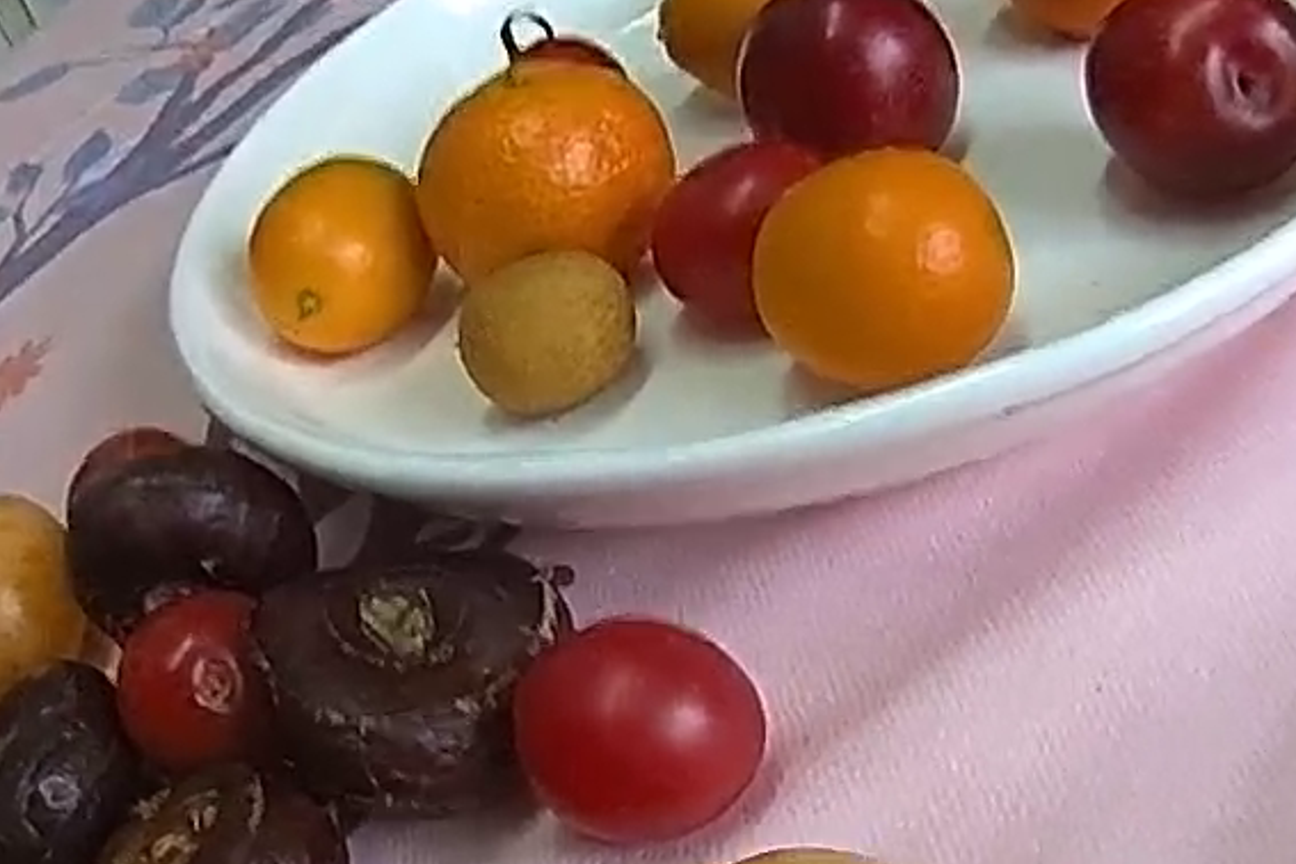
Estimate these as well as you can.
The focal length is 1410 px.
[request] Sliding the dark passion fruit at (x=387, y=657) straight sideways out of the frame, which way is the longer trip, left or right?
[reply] Right.
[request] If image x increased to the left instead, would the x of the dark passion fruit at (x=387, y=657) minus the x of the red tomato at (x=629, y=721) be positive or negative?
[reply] Positive.
